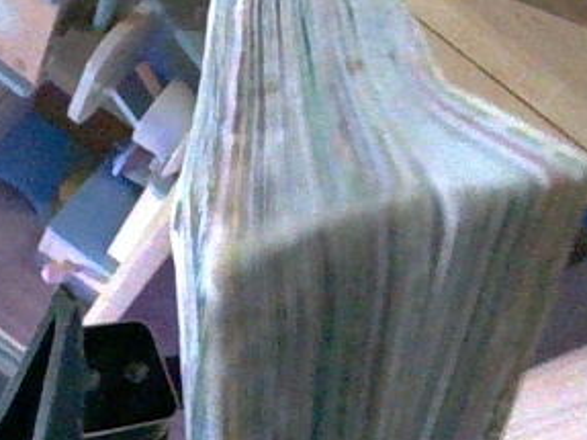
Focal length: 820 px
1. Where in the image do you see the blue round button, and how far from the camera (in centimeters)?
not in view
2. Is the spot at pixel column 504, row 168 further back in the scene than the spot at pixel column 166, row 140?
nope
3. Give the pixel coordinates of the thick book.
column 358, row 283
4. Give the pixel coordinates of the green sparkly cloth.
not found
